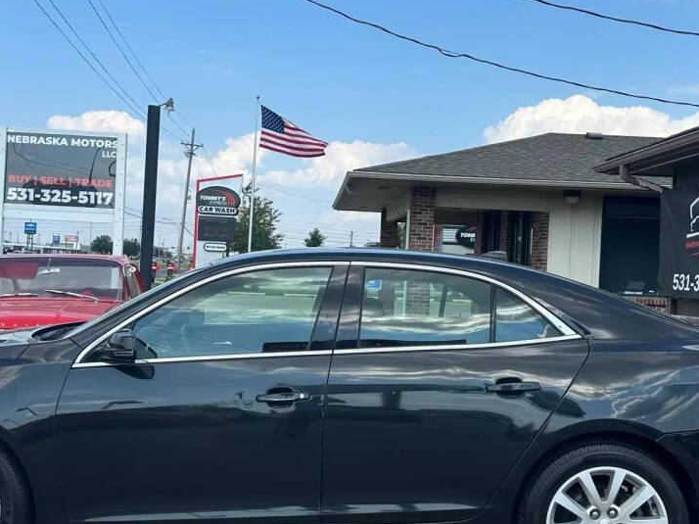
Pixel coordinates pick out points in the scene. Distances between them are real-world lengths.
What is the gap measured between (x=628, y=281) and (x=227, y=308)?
593 inches

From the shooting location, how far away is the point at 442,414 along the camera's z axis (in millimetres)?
4391

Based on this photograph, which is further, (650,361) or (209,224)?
(209,224)

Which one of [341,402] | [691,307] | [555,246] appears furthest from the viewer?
[555,246]

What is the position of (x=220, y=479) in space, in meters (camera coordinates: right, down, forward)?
(-0.58, 0.98, 4.34)

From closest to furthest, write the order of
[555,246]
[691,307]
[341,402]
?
[341,402] → [691,307] → [555,246]

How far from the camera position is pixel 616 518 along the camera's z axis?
4448 mm

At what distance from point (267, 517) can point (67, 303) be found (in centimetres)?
465

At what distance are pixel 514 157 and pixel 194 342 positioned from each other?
1501cm

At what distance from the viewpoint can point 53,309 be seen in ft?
26.5

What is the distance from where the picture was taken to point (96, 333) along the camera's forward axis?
14.7 ft

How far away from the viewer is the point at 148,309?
455 centimetres

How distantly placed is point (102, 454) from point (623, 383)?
2374 millimetres

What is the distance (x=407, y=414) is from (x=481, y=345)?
1.60 feet

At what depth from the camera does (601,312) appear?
468 cm

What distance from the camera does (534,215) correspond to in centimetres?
1884

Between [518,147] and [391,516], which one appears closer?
[391,516]

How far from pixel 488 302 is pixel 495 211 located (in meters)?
15.4

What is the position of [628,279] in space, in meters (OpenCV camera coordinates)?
(5.23, 0.33, 18.50)

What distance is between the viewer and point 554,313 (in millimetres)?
4646

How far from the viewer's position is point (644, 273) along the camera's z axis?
18539 mm

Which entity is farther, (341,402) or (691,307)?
(691,307)

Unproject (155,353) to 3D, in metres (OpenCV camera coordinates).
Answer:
(-0.90, 0.42, 4.48)
